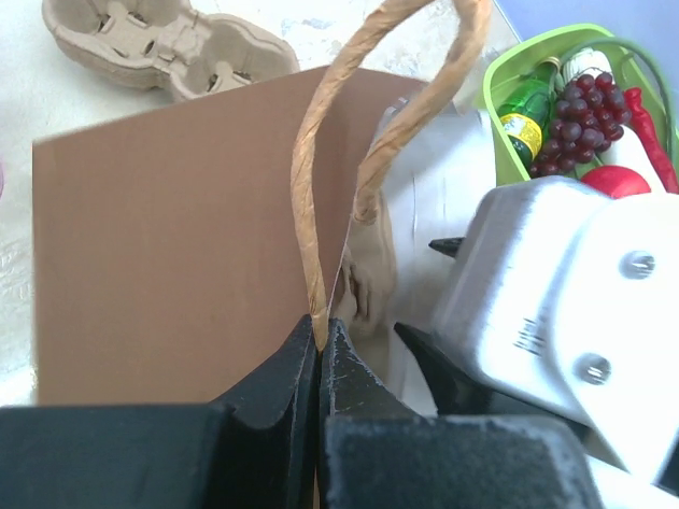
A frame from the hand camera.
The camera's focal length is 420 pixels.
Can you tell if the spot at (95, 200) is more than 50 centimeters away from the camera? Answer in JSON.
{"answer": false}
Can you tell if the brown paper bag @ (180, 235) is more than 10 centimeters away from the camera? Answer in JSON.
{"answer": true}
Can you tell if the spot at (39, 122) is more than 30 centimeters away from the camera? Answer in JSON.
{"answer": true}
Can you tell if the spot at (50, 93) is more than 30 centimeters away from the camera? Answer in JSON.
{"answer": true}
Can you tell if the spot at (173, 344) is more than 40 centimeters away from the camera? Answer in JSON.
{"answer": false}
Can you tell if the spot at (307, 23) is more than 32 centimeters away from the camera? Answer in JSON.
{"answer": true}
